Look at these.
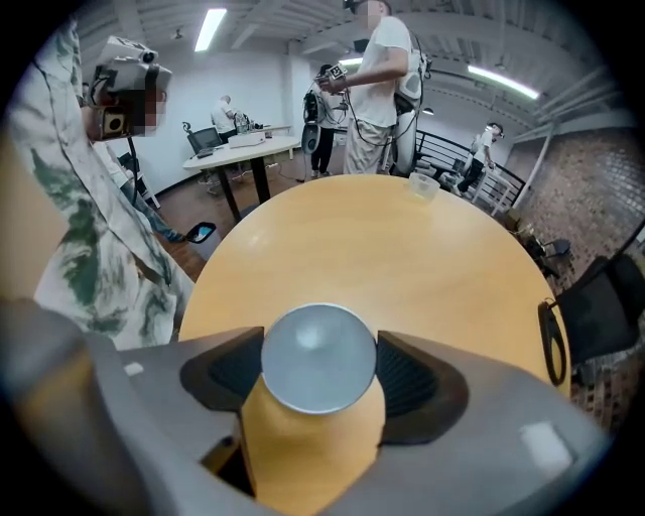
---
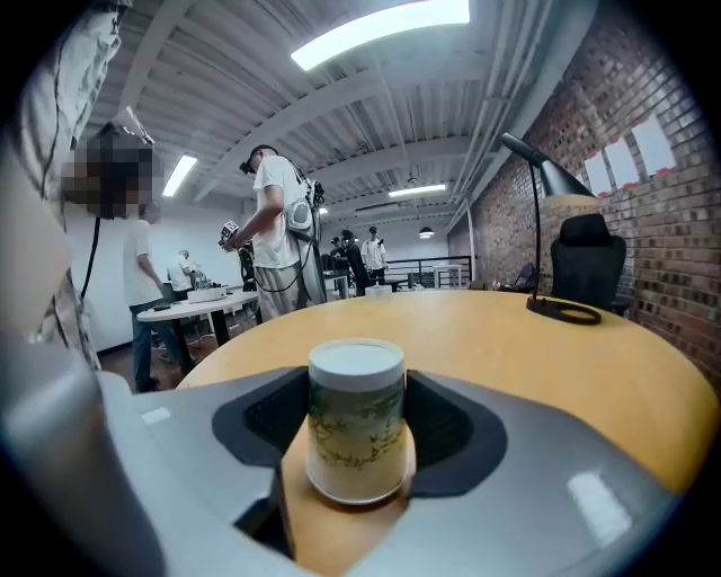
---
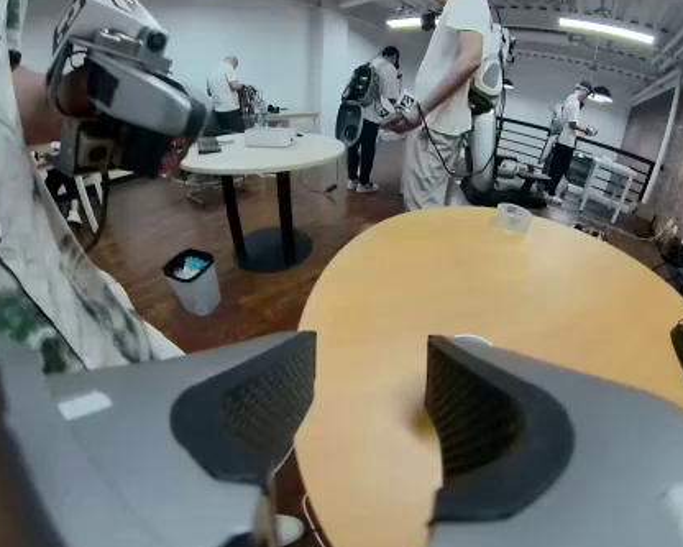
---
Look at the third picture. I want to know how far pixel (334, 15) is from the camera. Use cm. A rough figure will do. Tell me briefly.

That's 252 centimetres.

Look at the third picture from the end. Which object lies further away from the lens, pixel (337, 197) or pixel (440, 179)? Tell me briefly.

Pixel (440, 179), by depth.

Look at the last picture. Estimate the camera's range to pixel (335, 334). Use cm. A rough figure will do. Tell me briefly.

Around 37 centimetres.

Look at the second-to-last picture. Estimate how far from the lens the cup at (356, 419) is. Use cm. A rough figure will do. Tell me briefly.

7 centimetres, roughly.

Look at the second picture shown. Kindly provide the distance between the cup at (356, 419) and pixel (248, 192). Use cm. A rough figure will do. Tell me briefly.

About 449 centimetres, straight-line.

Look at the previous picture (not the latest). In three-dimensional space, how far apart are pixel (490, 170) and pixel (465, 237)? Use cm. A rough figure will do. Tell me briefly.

Looks like 224 centimetres.

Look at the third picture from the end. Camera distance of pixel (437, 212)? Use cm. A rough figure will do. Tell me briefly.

Depth: 38 centimetres.

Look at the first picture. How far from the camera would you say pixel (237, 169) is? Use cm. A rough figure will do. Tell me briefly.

230 centimetres or so.

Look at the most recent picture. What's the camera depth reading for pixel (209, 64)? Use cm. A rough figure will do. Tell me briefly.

Around 221 centimetres.

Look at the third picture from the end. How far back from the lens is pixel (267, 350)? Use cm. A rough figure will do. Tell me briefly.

Close to 9 centimetres.

